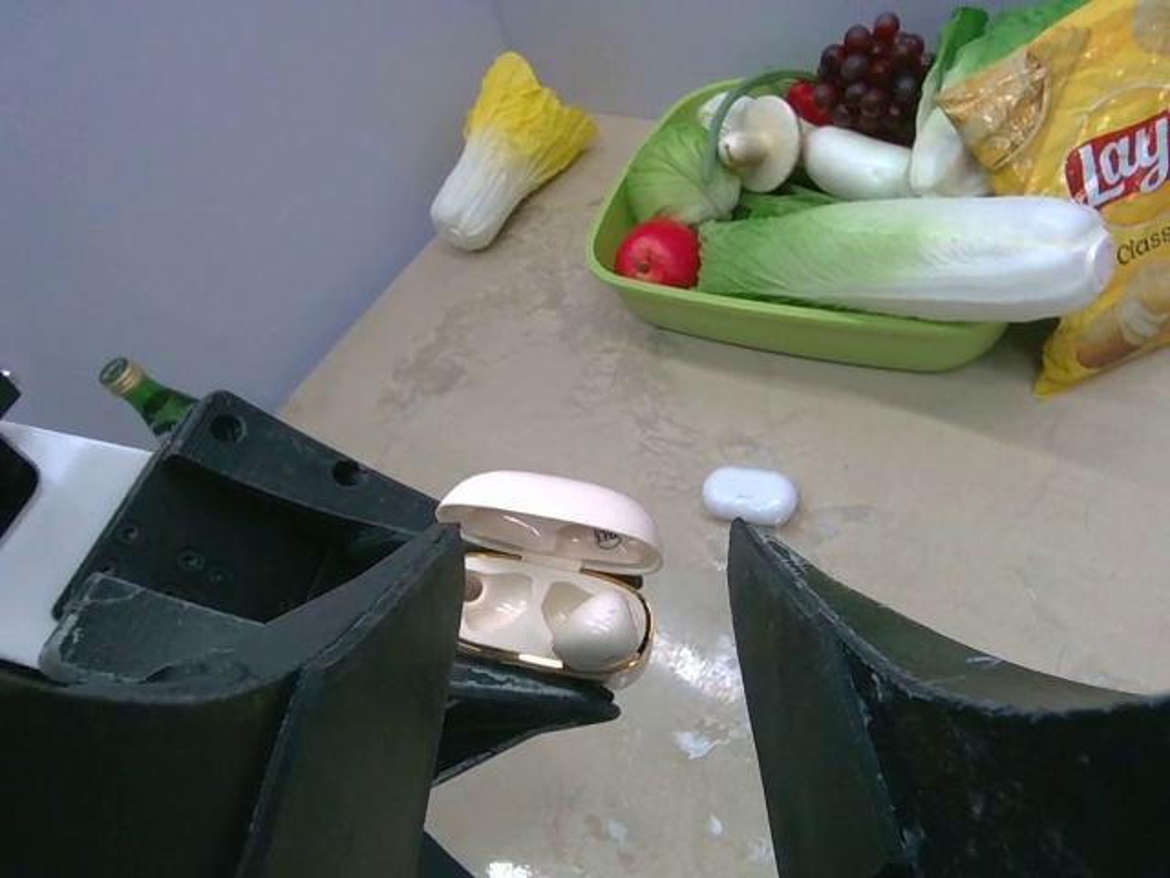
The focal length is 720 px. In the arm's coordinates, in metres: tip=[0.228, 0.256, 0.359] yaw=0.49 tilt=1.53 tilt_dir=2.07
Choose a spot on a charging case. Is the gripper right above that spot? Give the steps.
Charging case: at (554, 531)
Spot straight below the gripper: (616, 572)
Error right in the picture: about -0.012 m
Error up in the picture: about 0.007 m
Picture right, in the arm's axes = (cos(yaw), sin(yaw)) = (cos(0.49), sin(0.49)) = (0.882, 0.471)
Picture up, in the arm's axes = (-sin(yaw), cos(yaw)) = (-0.471, 0.882)
Move = error right * picture right + error up * picture up = -0.012 * (0.882, 0.471) + 0.007 * (-0.471, 0.882) = (-0.014, 0.001) m
New position = tip + move = (0.228, 0.256) + (-0.014, 0.001) = (0.214, 0.257) m
Distance to move = sqrt((-0.014)^2 + 0.001^2) = 0.014 m
Lined up (within 0.02 m)? 0.014 < 0.02, so yes
